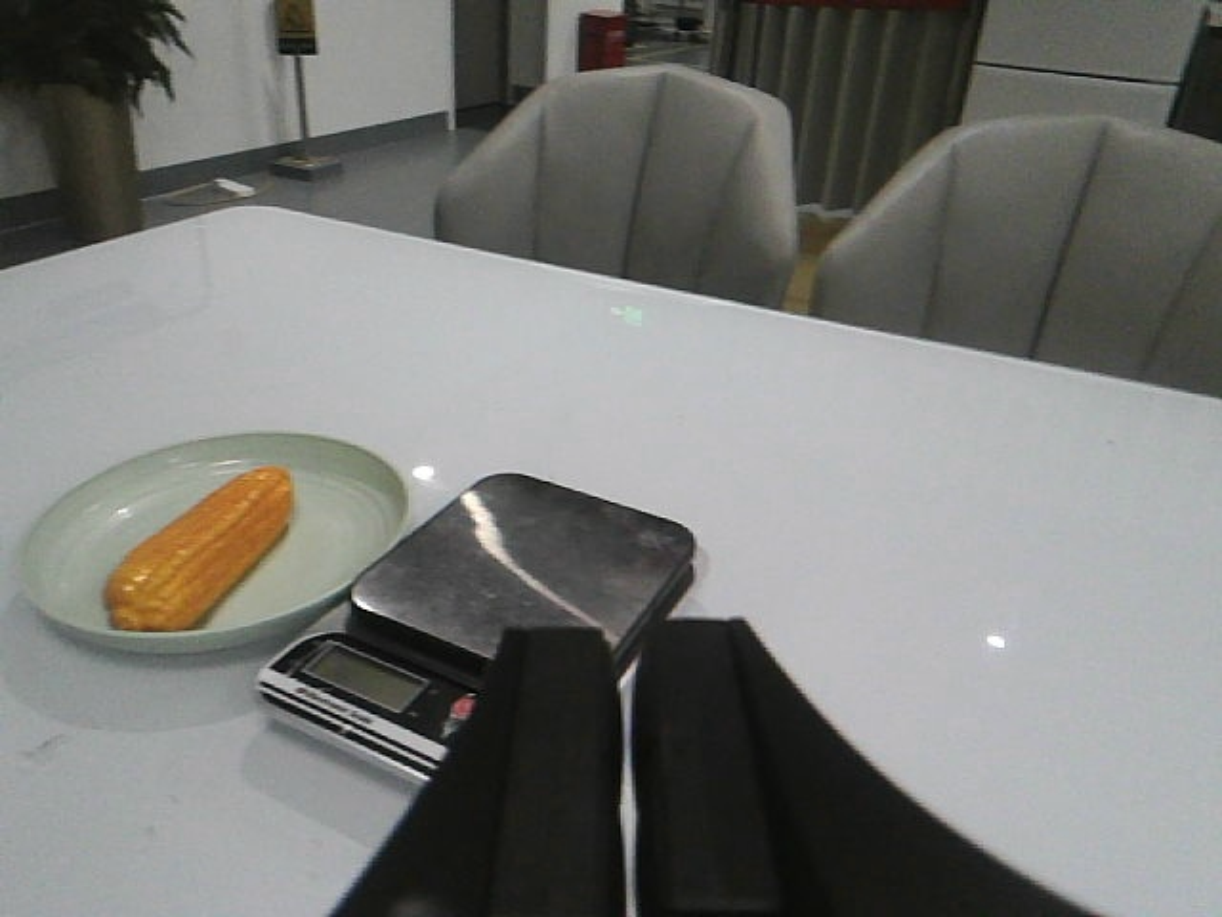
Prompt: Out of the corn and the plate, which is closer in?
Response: the corn

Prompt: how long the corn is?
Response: approx. 11.9 cm

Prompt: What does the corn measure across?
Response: approx. 4.5 cm

